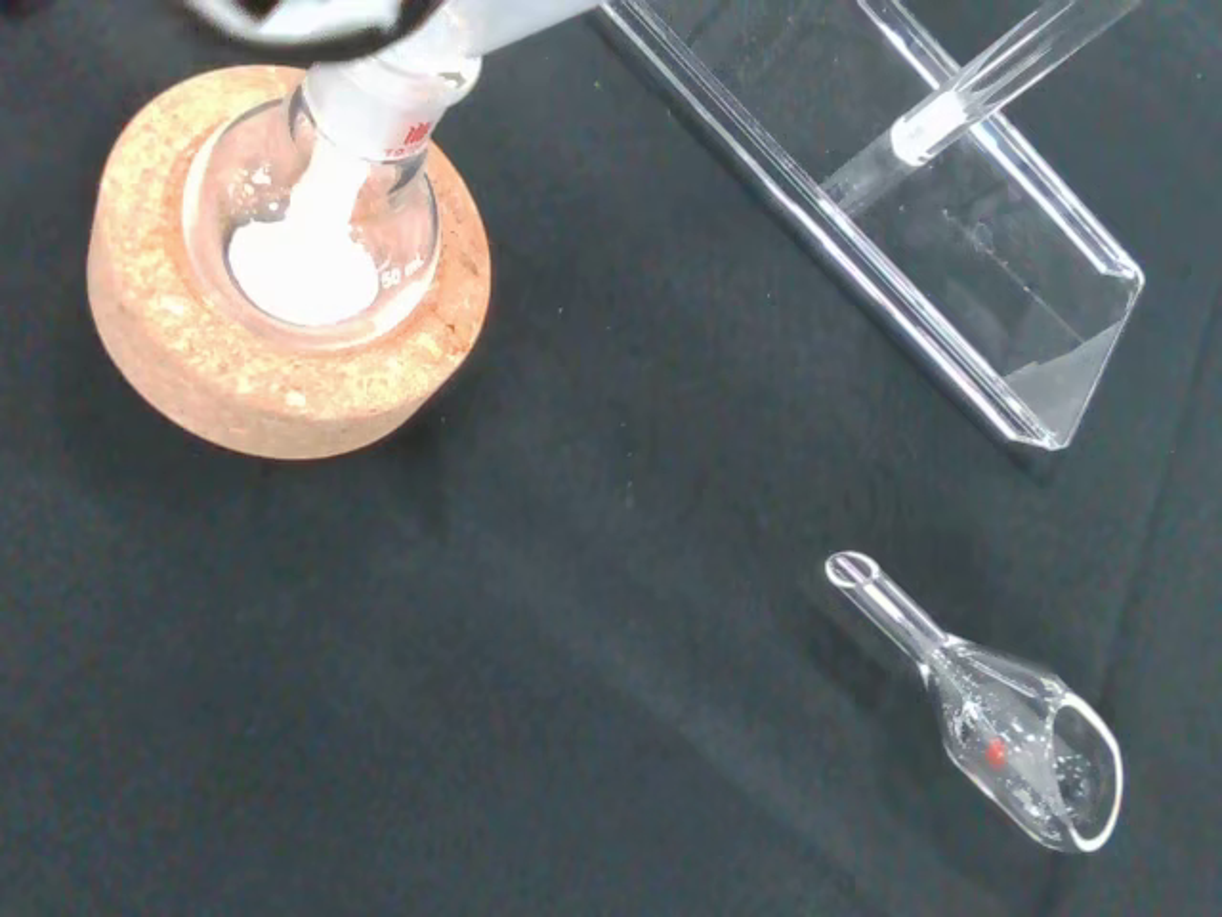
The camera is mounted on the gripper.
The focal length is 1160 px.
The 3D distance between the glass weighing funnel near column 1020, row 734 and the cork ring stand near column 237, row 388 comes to 21 cm.
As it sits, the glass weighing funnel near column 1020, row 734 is 3 cm tall.
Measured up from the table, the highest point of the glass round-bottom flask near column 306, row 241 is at 7 cm.
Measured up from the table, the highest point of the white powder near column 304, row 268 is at 7 cm.
